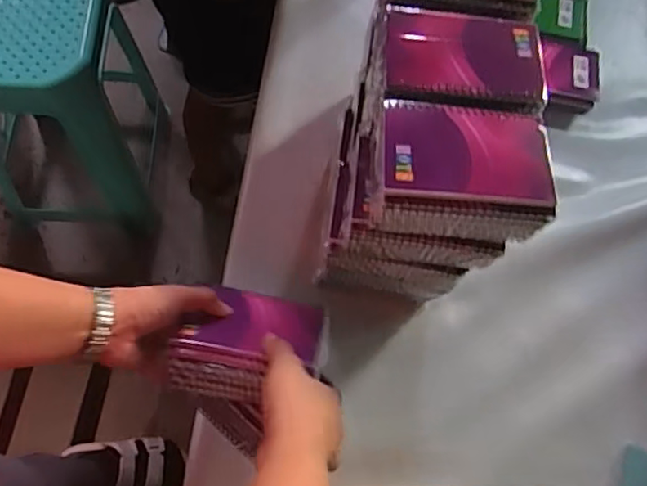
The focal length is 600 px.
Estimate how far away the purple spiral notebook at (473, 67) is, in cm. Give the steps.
Edges: (381, 51), (542, 69)
Physical size: about 13.8 cm
Size in pixels = sqrt((542 - 381)^2 + (69 - 51)^2) = 162 px
Distance from the camera = focal length * physical size / size in pixels = 600 * 13.8 / 162 = 51.1 cm
